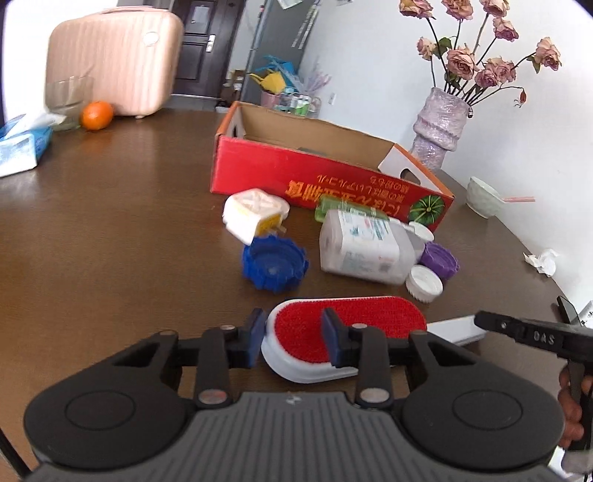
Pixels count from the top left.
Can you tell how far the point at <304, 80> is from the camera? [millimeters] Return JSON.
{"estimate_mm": 2331}

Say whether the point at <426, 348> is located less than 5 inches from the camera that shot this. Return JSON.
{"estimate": true}

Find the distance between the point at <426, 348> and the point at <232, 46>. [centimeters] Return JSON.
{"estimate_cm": 469.0}

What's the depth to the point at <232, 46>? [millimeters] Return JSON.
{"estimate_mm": 3393}

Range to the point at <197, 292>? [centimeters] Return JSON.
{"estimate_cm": 19.2}

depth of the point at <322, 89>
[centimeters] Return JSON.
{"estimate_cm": 190.7}

